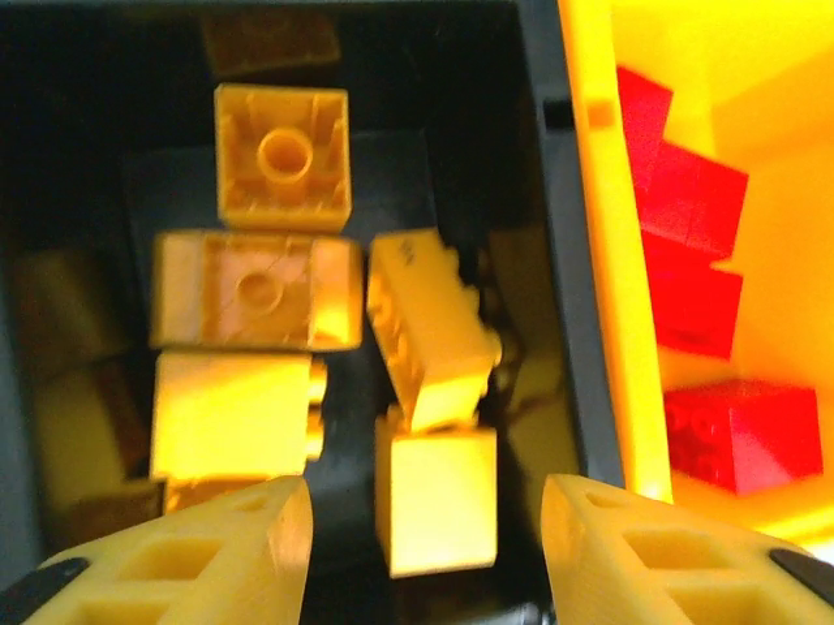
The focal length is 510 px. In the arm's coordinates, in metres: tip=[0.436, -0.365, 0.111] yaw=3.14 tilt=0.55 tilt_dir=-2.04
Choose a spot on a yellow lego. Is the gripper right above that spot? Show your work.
Yellow lego: at (230, 289)
Spot straight below the gripper: (368, 432)
Offset right in the image: about -0.039 m
Offset up in the image: about 0.044 m
Image right, in the arm's axes = (cos(yaw), sin(yaw)) = (cos(3.14), sin(3.14)) = (-1.000, 0.002)
Image up, in the arm's axes = (-sin(yaw), cos(yaw)) = (-0.002, -1.000)
Move = offset right * image right + offset up * image up = -0.039 * (-1.000, 0.002) + 0.044 * (-0.002, -1.000) = (0.039, -0.044) m
New position = tip + move = (0.436, -0.365) + (0.039, -0.044) = (0.475, -0.409) m
Distance to move = sqrt(0.039^2 + (-0.044)^2) = 0.059 m
Lined up (within 0.02 m)? 0.059 >= 0.02, so no
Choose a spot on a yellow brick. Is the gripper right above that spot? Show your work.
Yellow brick: at (435, 478)
Spot straight below the gripper: (368, 432)
Offset right in the image: about 0.017 m
Offset up in the image: about -0.011 m
Image right, in the arm's axes = (cos(yaw), sin(yaw)) = (cos(3.14), sin(3.14)) = (-1.000, 0.002)
Image up, in the arm's axes = (-sin(yaw), cos(yaw)) = (-0.002, -1.000)
Move = offset right * image right + offset up * image up = 0.017 * (-1.000, 0.002) + (-0.011) * (-0.002, -1.000) = (-0.017, 0.011) m
New position = tip + move = (0.436, -0.365) + (-0.017, 0.011) = (0.419, -0.354) m
Distance to move = sqrt((-0.017)^2 + 0.011^2) = 0.02025 m
Lined up (within 0.02 m)? 0.02025 >= 0.02, so no
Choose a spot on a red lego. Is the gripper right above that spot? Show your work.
Red lego: at (743, 435)
Spot straight below the gripper: (368, 432)
Offset right in the image: about 0.126 m
Offset up in the image: about -0.006 m
Image right, in the arm's axes = (cos(yaw), sin(yaw)) = (cos(3.14), sin(3.14)) = (-1.000, 0.002)
Image up, in the arm's axes = (-sin(yaw), cos(yaw)) = (-0.002, -1.000)
Move = offset right * image right + offset up * image up = 0.126 * (-1.000, 0.002) + (-0.006) * (-0.002, -1.000) = (-0.126, 0.006) m
New position = tip + move = (0.436, -0.365) + (-0.126, 0.006) = (0.310, -0.359) m
Distance to move = sqrt((-0.126)^2 + 0.006^2) = 0.126 m
Lined up (within 0.02 m)? 0.126 >= 0.02, so no
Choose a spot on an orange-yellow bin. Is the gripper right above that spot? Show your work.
Orange-yellow bin: at (746, 65)
Spot straight below the gripper: (368, 432)
Offset right in the image: about 0.135 m
Offset up in the image: about 0.124 m
Image right, in the arm's axes = (cos(yaw), sin(yaw)) = (cos(3.14), sin(3.14)) = (-1.000, 0.002)
Image up, in the arm's axes = (-sin(yaw), cos(yaw)) = (-0.002, -1.000)
Move = offset right * image right + offset up * image up = 0.135 * (-1.000, 0.002) + 0.124 * (-0.002, -1.000) = (-0.135, -0.124) m
New position = tip + move = (0.436, -0.365) + (-0.135, -0.124) = (0.301, -0.489) m
Distance to move = sqrt((-0.135)^2 + (-0.124)^2) = 0.183 m
Lined up (within 0.02 m)? 0.183 >= 0.02, so no
